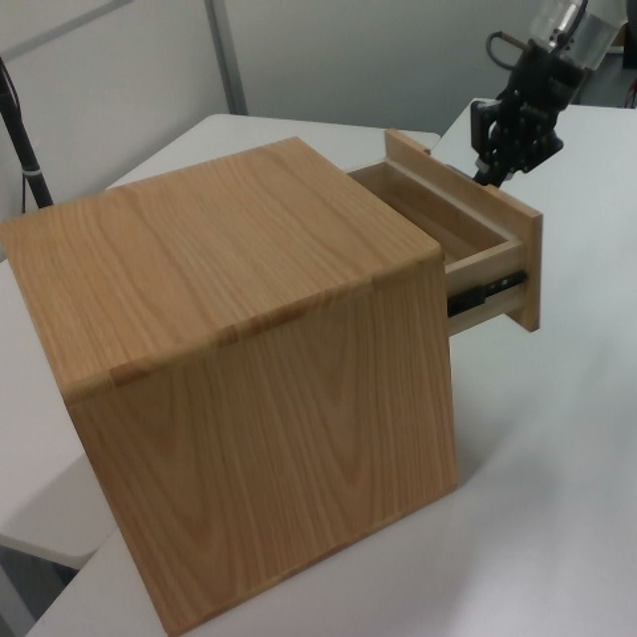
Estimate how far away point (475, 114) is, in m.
0.90
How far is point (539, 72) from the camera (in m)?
0.87
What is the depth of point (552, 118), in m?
0.93
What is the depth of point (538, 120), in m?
0.92
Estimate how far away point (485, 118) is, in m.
0.89
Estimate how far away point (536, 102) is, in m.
0.88
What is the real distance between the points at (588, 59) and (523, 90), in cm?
7.5
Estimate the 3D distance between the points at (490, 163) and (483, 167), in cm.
1.1
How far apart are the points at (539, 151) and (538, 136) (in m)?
0.03
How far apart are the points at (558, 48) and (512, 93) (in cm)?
6.9
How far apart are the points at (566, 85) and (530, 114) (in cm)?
5.5
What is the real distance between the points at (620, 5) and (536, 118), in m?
0.15
